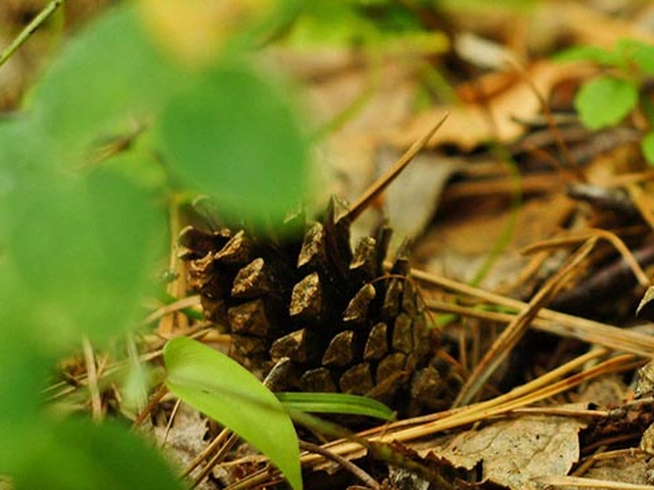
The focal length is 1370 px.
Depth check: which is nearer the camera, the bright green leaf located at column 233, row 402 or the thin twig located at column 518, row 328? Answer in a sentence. Between the bright green leaf located at column 233, row 402 and the thin twig located at column 518, row 328, the one that comes first in depth is the bright green leaf.
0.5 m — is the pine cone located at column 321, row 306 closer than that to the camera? yep
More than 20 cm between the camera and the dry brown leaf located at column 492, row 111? yep
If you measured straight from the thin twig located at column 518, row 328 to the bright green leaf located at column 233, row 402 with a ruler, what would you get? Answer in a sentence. A straight line from the thin twig located at column 518, row 328 to the bright green leaf located at column 233, row 402 would be 7.1 cm long.
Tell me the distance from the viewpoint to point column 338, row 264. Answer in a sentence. The range from the camera to point column 338, row 264 is 22.3 cm.
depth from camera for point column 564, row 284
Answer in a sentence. Measured from the camera, point column 564, row 284 is 25.8 cm away.
